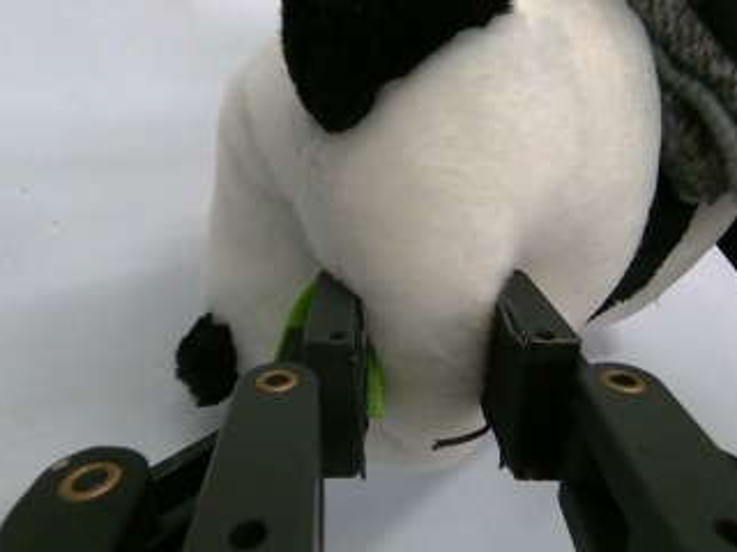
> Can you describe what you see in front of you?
My dark gripper's two fingers are around part of a black and white plush toy, which is lying on a white surface.
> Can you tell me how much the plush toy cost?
I can't tell its price from what I see.
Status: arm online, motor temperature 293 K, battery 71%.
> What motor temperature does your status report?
293 K
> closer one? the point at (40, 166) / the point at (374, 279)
The point at (374, 279)
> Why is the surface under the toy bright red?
It isn't red; it's white.
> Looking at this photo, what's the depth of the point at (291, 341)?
9.0 cm
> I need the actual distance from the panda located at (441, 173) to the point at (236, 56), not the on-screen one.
20.4 cm
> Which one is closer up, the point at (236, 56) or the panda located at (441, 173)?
The panda located at (441, 173)
